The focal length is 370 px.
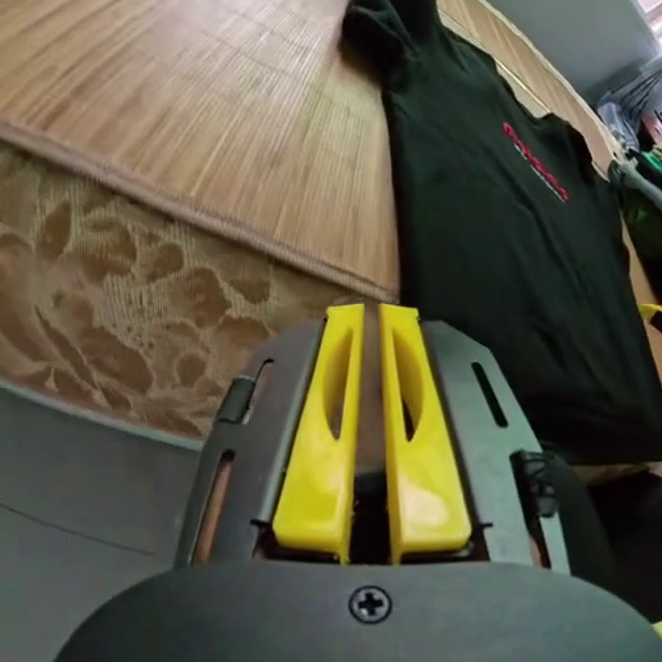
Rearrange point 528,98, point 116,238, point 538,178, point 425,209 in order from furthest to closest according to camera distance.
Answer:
point 528,98, point 538,178, point 425,209, point 116,238

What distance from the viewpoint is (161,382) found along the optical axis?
280mm

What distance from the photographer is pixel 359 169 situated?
13.55 inches

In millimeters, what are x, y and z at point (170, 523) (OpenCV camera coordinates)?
(-361, 422, 727)

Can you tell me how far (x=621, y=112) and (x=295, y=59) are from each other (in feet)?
9.64

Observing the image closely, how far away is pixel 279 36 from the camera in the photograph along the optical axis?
35.8 cm

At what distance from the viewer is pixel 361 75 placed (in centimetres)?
41.0

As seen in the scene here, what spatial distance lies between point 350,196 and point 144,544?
807 mm

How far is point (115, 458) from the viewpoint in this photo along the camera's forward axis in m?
0.72

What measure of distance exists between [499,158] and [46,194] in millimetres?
529

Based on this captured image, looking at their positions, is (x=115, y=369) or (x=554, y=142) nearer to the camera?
(x=115, y=369)

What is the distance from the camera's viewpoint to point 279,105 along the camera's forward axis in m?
0.32

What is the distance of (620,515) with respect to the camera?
0.49 meters

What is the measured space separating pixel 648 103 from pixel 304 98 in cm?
315.2

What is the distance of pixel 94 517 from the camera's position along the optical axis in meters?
0.65

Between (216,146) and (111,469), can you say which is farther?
(111,469)

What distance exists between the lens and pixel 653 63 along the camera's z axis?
1596 millimetres

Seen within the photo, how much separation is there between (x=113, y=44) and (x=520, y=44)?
1674 mm

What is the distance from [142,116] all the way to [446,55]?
1.742ft

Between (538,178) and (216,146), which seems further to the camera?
(538,178)

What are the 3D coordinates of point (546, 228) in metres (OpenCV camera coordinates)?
(0.315, -0.150, 0.475)

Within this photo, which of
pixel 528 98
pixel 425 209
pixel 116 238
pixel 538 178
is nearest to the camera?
pixel 116 238

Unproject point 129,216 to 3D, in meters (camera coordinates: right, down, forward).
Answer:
(-0.136, -0.074, 0.224)
